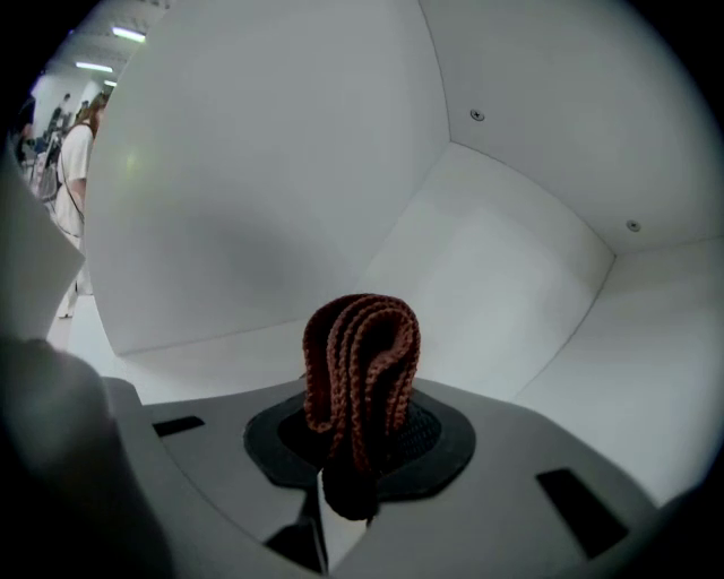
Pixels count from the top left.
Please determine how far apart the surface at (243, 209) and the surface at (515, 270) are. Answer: 240 millimeters
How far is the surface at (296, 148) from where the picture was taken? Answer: 71 millimeters
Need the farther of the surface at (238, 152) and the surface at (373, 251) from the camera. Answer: The surface at (373, 251)
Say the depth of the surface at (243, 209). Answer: 73 millimeters
